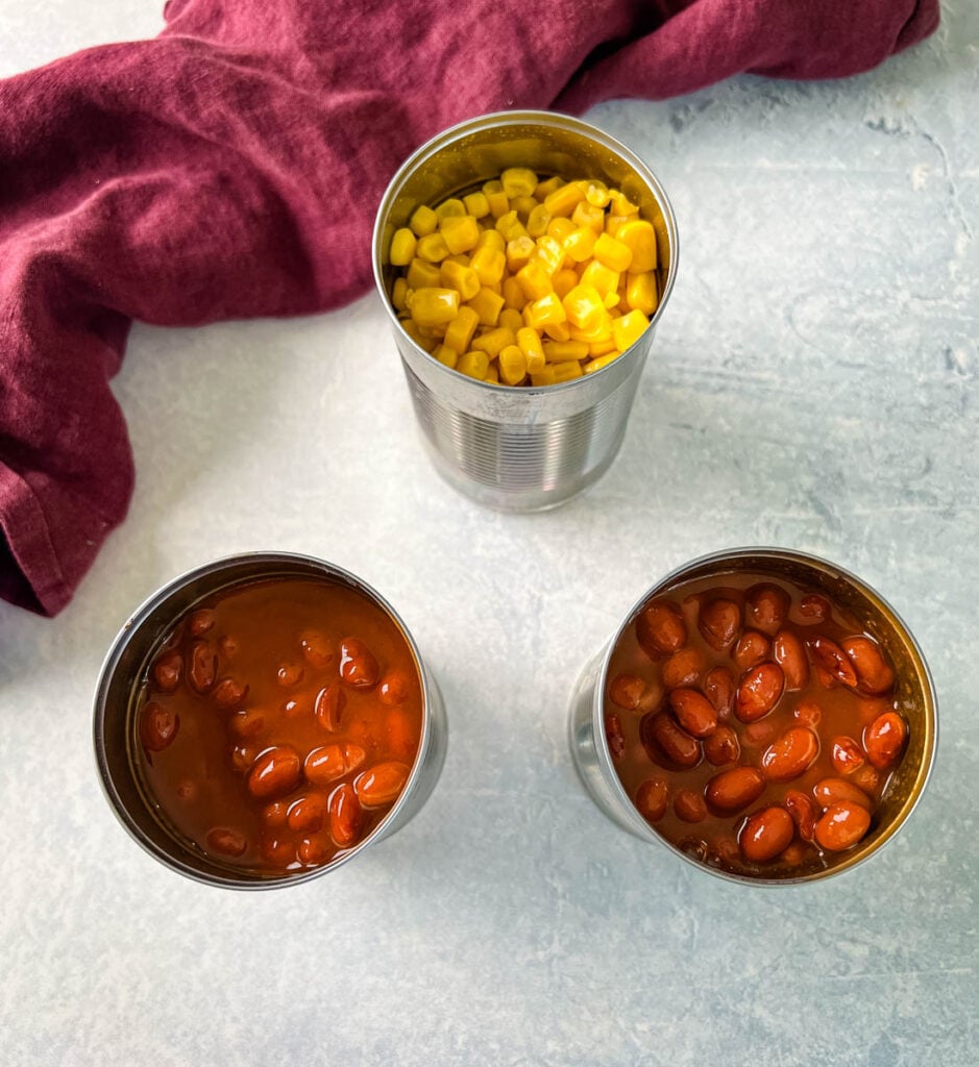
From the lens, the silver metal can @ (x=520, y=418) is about 40.1 centimeters away.
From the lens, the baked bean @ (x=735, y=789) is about 40.3 centimeters away.
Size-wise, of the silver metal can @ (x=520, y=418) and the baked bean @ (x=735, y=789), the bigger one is the silver metal can.
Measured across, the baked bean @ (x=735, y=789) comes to 1.0 centimeters.
